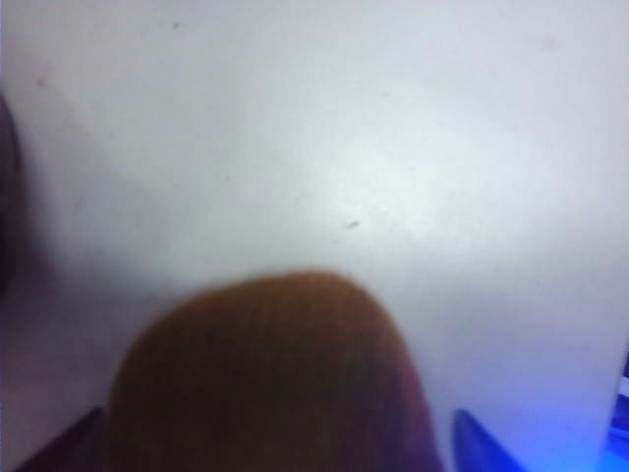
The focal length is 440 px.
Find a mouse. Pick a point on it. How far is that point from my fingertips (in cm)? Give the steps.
Where the fingertips would meet: at (279, 416), depth: about 9.5 cm
Mouse: at (276, 373), depth: about 10.6 cm
Forward = object depth - fingertip depth = 10.6 - 9.5 = 1.1 cm
Right of the fingertips: about -0.2 cm
Down from the fingertips: about -0.6 cm
Distance = sqrt(forward^2 + right^2 + down^2) = sqrt(1.1^2 + (-0.2)^2 + (-0.6)^2) = 1.3 cm
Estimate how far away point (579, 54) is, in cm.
12.5
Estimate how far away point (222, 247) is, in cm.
10.9
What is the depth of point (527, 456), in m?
0.115
